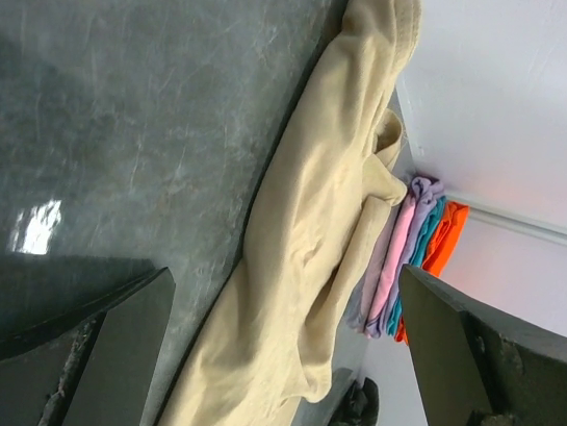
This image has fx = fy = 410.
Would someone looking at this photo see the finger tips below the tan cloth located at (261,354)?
No.
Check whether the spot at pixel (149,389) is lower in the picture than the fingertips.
Yes.
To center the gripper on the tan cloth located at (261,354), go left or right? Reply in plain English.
Relative to the end effector, the tan cloth located at (261,354) falls on the left.
